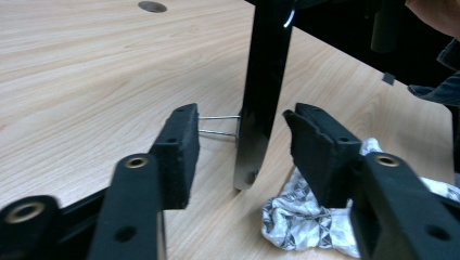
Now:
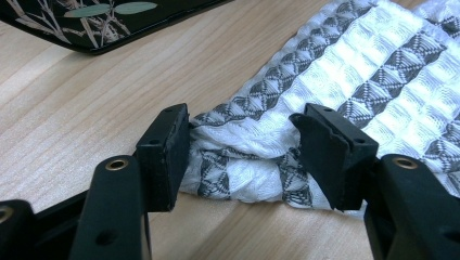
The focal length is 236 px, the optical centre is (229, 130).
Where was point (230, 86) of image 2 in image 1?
[276, 186]
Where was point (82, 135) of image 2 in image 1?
[203, 218]
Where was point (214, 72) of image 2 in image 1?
[265, 178]
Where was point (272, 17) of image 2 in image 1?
[288, 144]
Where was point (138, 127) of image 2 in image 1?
[233, 212]
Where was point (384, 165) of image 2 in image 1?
on the gripper
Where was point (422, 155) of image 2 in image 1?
hidden
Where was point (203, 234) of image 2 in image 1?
out of view
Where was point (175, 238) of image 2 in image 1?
out of view
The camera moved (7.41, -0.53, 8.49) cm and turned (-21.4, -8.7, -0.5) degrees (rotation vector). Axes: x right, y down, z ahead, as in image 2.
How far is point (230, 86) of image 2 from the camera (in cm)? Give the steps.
In image 1: (276, 186)
Lens distortion: small
Corrected for the turn = (276, 186) rotated by (21.4, 8.7, 0.5) degrees = (314, 97)
Parallax in x = 314 - 230 = 84 px
Pixels from centre = 314 - 229 = 85 px
Depth = (focal length × move right - pixels from centre × move ahead) / parallax = (236 × 7.41 - 85 × 8.49) / 84 = (1748.76 - 721.65) / 84 = 1027.11 / 84 = 12.2 cm
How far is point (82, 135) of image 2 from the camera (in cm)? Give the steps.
In image 1: (203, 218)
Lens distortion: small
Corrected for the turn = (203, 218) rotated by (21.4, 8.7, 0.5) degrees = (240, 126)
Parallax in x = 240 - 82 = 158 px
Pixels from centre = 240 - 229 = 11 px
Depth = (focal length × move right - pixels from centre × move ahead) / parallax = (236 × 7.41 - 11 × 8.49) / 158 = (1748.76 - 93.39) / 158 = 1655.37 / 158 = 10.5 cm
